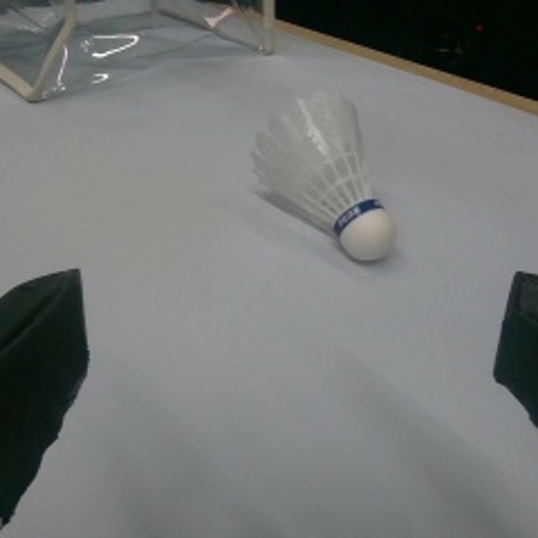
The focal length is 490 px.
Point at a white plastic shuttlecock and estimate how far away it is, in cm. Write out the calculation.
Pixel: (310, 160)
Endpoints: (294, 108), (341, 246)
Apparent span = √((341 - 294)² + (246 - 108)²) = 146 px
True span ≈ 7.1 cm
Depth = focal length × true span / apparent span = 490 × 7.1 / 146 = 23.8 cm
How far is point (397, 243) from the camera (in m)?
0.246
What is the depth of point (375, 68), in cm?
45.7
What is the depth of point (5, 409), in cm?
6.3
